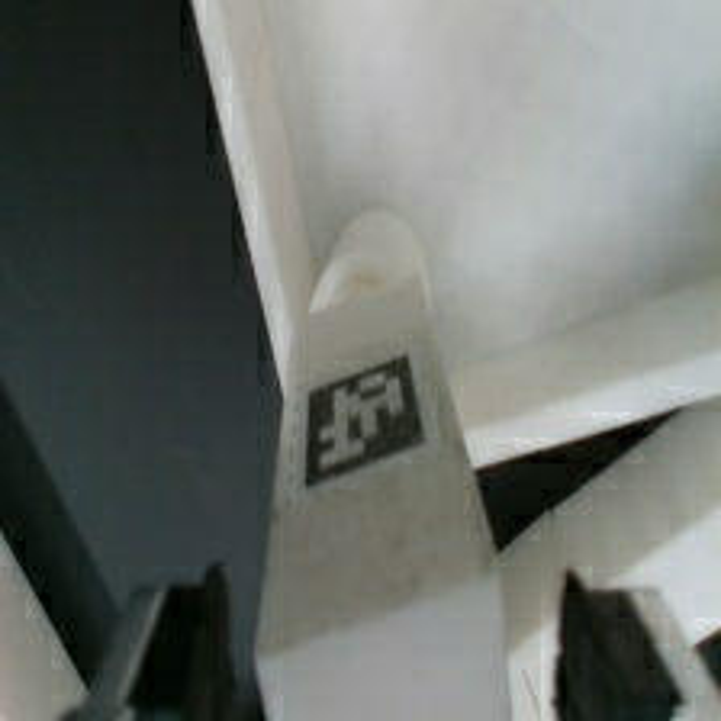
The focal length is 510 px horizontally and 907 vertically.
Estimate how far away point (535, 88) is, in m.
0.142
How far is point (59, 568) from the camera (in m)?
0.224
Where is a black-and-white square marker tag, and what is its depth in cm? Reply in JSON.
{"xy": [362, 420], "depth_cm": 9.6}
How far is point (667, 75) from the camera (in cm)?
13.6
